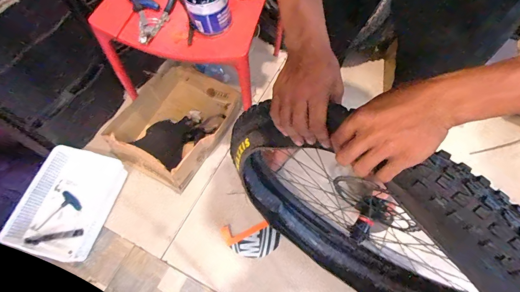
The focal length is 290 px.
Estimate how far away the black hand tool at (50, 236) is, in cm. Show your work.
Edge pixels: (24, 242), (84, 230)
Physical size parallel to the image plane ≈ 19.0 cm
Size in the image = √((84 - 24)² + (242 - 230)²) = 61 px
Depth = focal length × physical size / size in the image = 290 × 19.0 / 61 = 90.3 cm
